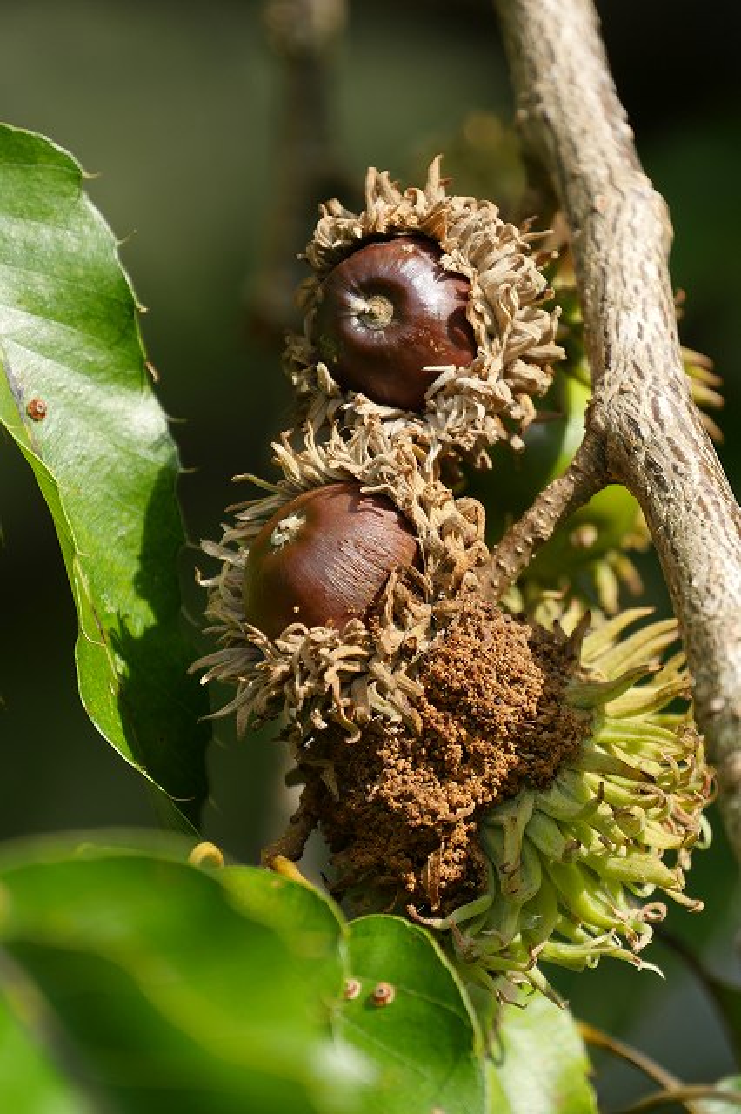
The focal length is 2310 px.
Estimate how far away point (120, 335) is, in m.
0.25
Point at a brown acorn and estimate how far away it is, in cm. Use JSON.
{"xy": [324, 559], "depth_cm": 22.8}
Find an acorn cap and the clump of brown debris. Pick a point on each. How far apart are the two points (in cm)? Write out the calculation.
Acorn cap: at (366, 639), depth ~ 22.7 cm
Clump of brown debris: at (444, 765), depth ~ 22.8 cm
Offset in the image plane ~ 1.5 cm
Depth offset = 22.8 - 22.7 = 0.1 cm
Straight-line distance = sqrt(offset in the image plane**2 + depth offset**2) = sqrt(1.5**2 + 0.1**2) = 1.5 cm
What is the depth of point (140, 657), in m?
0.24
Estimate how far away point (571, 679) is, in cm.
23.6
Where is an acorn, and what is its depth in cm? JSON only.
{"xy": [423, 319], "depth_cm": 24.1}
